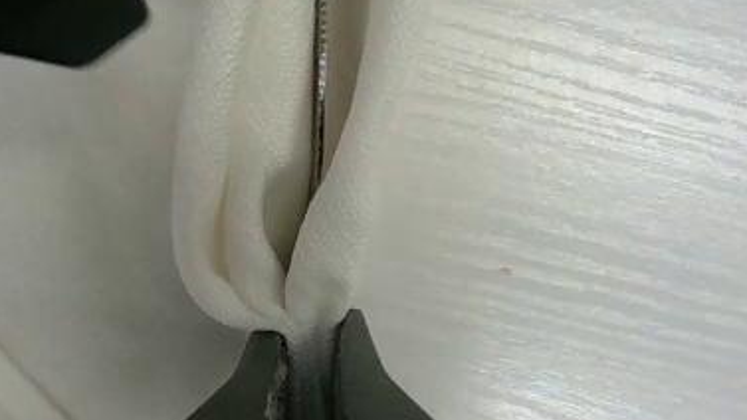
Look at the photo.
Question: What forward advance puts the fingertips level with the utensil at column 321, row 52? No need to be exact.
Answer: Approx. 4 cm.

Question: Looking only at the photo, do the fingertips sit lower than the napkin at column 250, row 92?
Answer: Yes.

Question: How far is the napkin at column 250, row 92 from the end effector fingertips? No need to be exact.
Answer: Approx. 5 cm.

